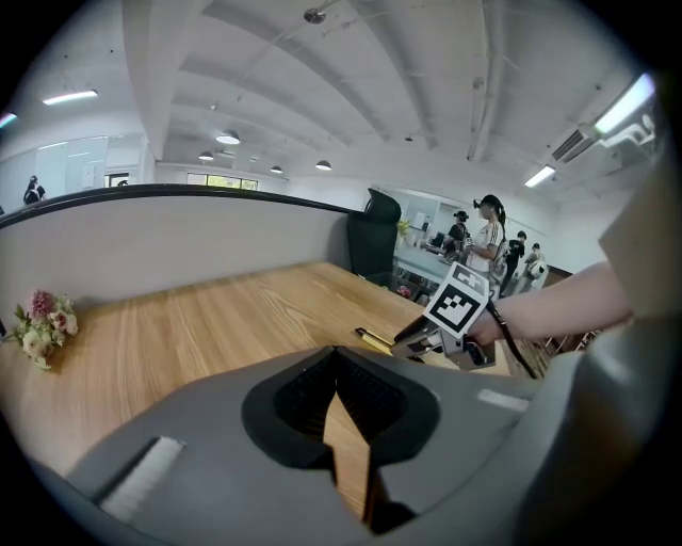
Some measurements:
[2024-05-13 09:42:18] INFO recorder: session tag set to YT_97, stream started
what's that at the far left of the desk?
a bunch of pink and cream flowers
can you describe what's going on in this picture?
it's a wide fisheye view over a wooden desk in a bright white room with lights on the ceiling. someone's arm reaches in from the right with a gripper that has a black and white marker cube on it. a few people are standing in the background.
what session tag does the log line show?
the session tag is YT_97.
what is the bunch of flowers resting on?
the wooden desk
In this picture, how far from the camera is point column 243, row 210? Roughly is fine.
43 centimeters
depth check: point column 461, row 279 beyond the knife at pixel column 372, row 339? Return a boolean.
False
